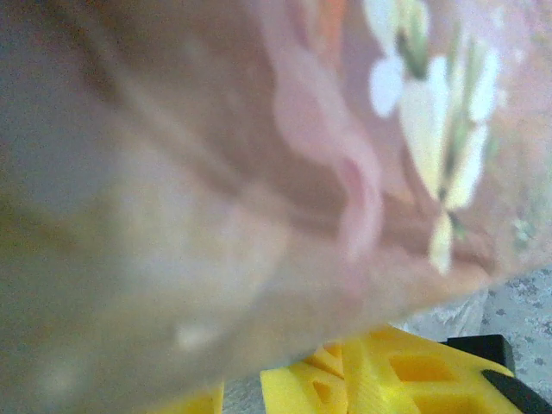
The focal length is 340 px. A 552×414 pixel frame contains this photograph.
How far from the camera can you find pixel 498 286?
1.896ft

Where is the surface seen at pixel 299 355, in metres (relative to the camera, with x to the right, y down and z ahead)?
(0.006, 0.044, 0.101)

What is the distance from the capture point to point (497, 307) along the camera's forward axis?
0.580m

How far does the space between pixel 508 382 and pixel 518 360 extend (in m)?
0.655

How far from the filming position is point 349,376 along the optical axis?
0.084 meters

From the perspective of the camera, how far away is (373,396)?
0.063 metres

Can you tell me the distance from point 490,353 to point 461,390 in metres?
0.101

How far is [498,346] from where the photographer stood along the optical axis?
0.456ft

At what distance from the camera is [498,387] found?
0.184ft

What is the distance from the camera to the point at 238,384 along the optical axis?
0.509 ft

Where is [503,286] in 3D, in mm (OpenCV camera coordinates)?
(383, 136, 574)

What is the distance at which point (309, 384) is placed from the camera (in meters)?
0.093

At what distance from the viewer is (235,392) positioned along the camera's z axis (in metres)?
0.156

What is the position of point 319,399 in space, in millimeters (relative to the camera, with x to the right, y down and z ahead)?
(11, 52, 91)
